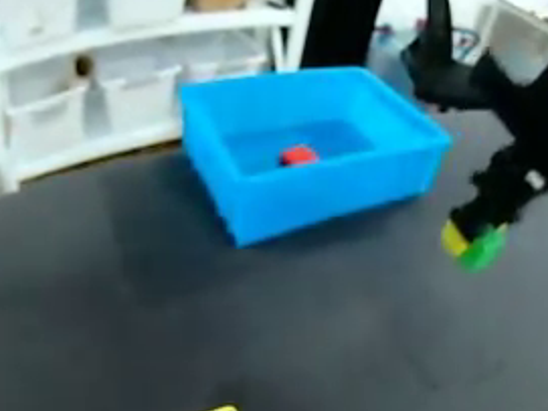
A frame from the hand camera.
measured depth of pixel (x=464, y=169) (centimetres) ... 50
3D distance between pixel (x=87, y=223) and pixel (x=377, y=294) (centimetres) ... 26
distance pixel (x=100, y=110) to pixel (x=464, y=169) (centimetres) ... 133
larger camera distance pixel (x=168, y=381) or pixel (x=170, y=134) ... pixel (x=170, y=134)
pixel (x=439, y=250) distance from viewpoint (centimetres) ... 38
pixel (x=100, y=110) vs pixel (x=87, y=223) closest ... pixel (x=87, y=223)
pixel (x=377, y=294) distance from lens (centimetres) ... 33
